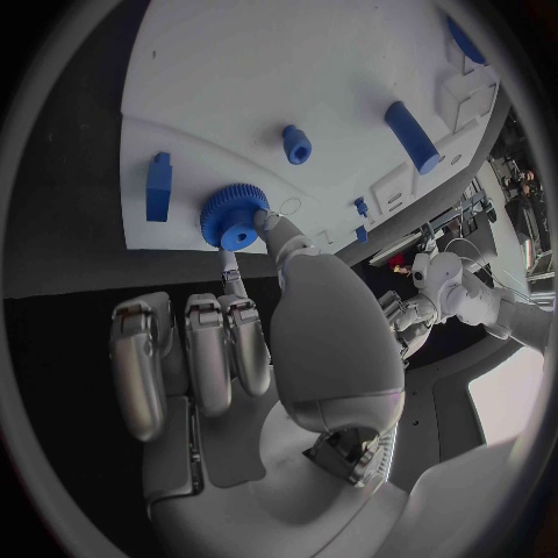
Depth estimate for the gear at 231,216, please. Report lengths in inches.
4.4 inches
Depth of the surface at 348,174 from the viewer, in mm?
118 millimeters
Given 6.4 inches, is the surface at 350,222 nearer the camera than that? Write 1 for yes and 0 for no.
0
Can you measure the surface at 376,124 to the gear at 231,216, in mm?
116 millimeters
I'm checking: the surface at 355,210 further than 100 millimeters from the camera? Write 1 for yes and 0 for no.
1
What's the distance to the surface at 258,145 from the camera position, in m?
0.071 meters
